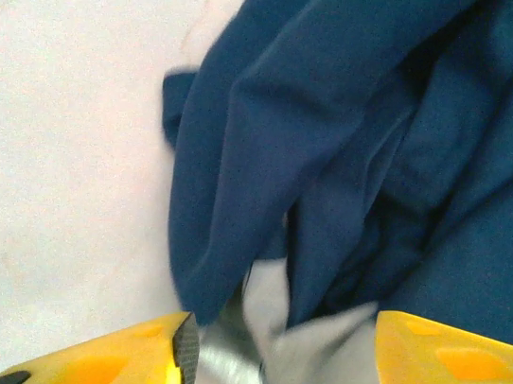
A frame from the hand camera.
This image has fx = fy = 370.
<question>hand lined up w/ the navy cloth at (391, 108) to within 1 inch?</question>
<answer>No</answer>
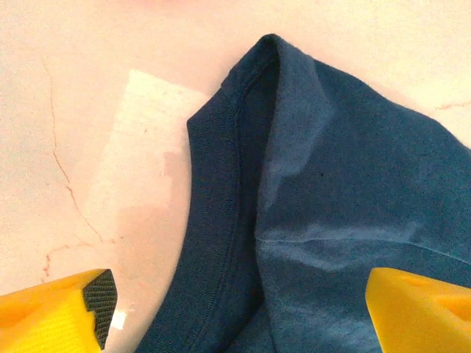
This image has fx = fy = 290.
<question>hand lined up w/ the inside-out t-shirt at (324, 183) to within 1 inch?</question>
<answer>No</answer>
